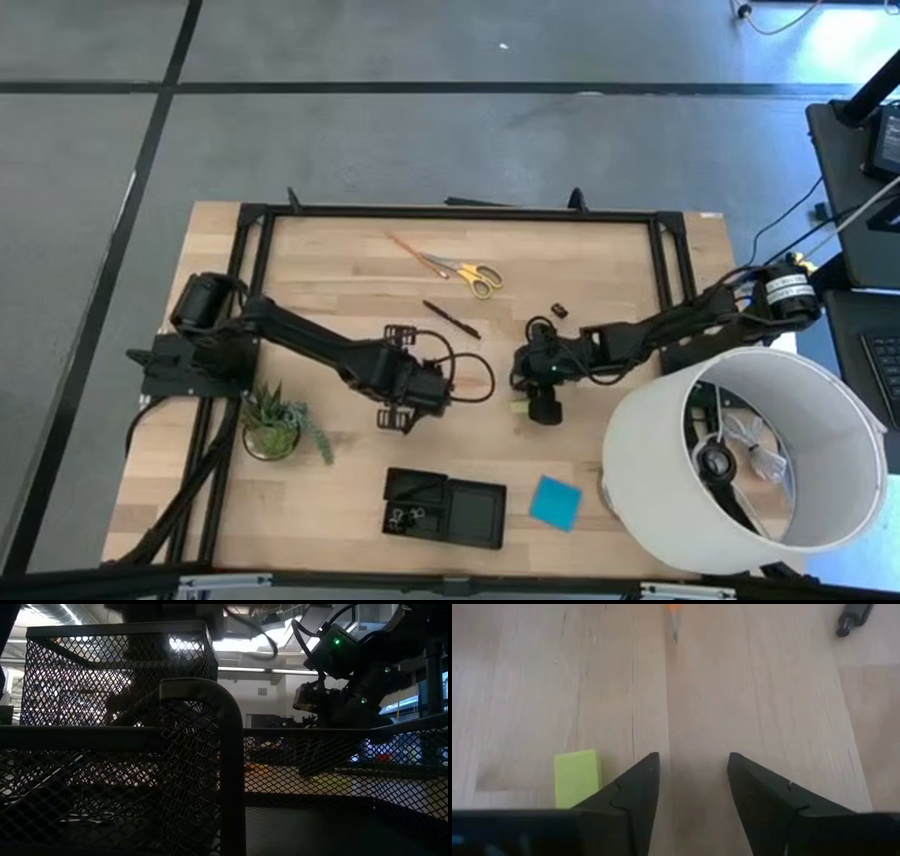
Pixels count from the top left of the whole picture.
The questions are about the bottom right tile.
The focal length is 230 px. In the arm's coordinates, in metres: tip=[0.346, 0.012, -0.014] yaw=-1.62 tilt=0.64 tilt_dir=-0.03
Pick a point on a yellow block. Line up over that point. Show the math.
Yellow block: pixel (577, 776)
Where the gripper would land: (698, 769)
Offset right in the image ~ -0.054 m
Offset up in the image ~ -0.005 m
Image right, in the arm's axes = (cos(yaw), sin(yaw)) = (cos(-1.62), sin(-1.62)) = (-0.049, -0.999)
Image up, in the arm's axes = (-sin(yaw), cos(yaw)) = (0.999, -0.049)
Move = offset right * image right + offset up * image up = -0.054 * (-0.049, -0.999) + (-0.005) * (0.999, -0.049) = (-0.002, 0.054) m
Target = tip + move = (0.346, 0.012) + (-0.002, 0.054) = (0.344, 0.066) m
Length of the move = sqrt((-0.002)**2 + 0.054**2) = 0.054 m
Lined up before moving (within 0.02 m)? 0.054 >= 0.02, so no
